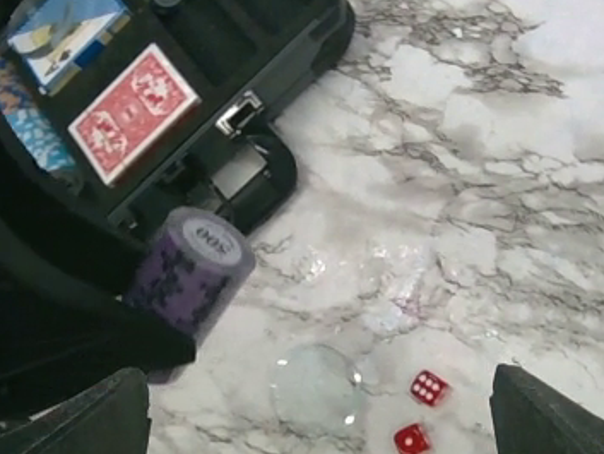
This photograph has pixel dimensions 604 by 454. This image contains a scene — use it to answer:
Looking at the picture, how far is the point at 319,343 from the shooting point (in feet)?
1.476

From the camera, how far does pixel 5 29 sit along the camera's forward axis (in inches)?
22.86

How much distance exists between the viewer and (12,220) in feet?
0.870

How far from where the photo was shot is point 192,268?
26.0 cm

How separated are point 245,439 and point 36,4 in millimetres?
378

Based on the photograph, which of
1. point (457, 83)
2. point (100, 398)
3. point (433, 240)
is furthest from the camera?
point (457, 83)

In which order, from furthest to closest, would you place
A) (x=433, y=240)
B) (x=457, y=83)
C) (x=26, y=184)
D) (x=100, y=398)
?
(x=457, y=83), (x=433, y=240), (x=26, y=184), (x=100, y=398)

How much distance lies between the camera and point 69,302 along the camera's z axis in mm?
234

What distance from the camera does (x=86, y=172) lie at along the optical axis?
0.504 meters

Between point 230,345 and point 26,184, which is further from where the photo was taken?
point 230,345

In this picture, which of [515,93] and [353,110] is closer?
[515,93]

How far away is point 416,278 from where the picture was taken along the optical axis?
1.437ft

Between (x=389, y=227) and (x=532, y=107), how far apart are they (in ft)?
0.404

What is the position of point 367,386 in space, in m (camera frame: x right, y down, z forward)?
(0.042, 0.104, 0.429)

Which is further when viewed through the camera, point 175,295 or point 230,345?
point 230,345

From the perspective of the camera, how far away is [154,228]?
1.651 ft

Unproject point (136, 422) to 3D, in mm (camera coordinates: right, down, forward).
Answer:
(-34, 40, 138)

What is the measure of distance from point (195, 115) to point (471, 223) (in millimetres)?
203

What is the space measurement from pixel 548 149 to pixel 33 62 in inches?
15.53

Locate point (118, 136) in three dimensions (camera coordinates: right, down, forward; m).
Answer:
(-0.130, -0.063, 0.495)

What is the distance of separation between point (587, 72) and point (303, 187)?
206 mm

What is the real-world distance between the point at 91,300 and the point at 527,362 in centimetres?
26.6

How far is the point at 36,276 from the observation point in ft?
0.736
